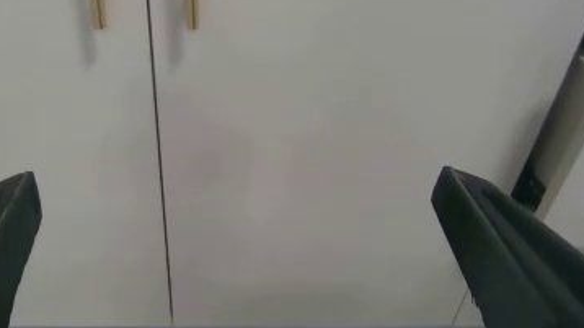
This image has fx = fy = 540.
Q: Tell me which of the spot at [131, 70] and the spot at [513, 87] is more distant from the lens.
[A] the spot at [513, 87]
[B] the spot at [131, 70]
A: A
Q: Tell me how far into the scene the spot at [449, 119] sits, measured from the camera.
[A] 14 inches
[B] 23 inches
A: B
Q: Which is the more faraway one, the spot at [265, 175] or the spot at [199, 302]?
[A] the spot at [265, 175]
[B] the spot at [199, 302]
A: B
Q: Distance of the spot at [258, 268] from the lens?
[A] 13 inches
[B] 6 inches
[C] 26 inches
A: C
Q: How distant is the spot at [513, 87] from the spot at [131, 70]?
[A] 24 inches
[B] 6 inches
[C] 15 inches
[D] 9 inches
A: C
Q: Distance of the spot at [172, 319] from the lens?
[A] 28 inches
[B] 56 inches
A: A
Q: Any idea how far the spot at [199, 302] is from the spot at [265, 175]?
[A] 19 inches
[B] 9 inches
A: B
